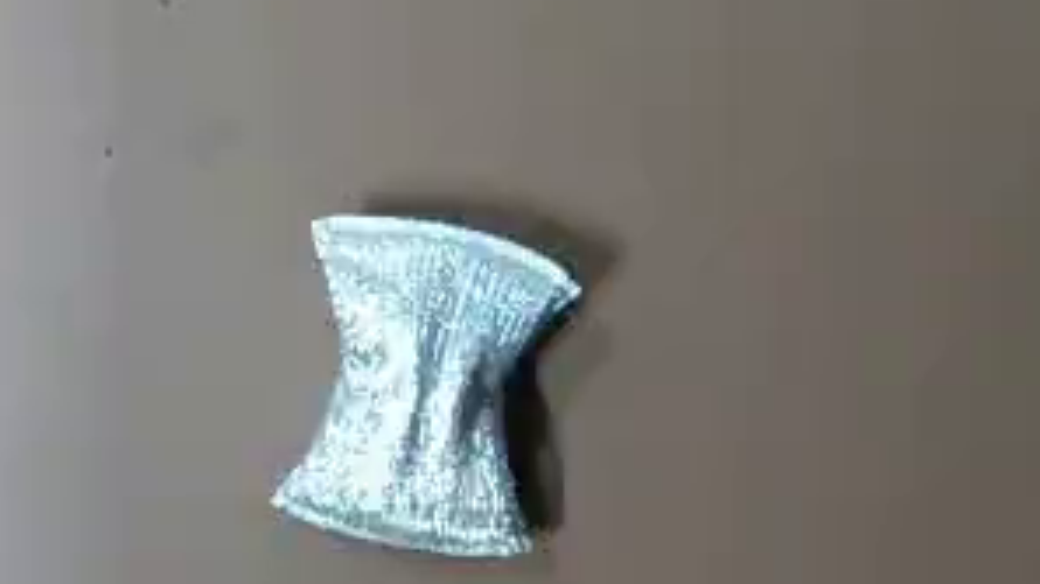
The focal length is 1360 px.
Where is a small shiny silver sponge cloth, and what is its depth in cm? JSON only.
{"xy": [435, 305], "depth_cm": 46.7}
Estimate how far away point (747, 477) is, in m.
0.497
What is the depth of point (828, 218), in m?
0.474
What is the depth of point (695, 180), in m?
0.473
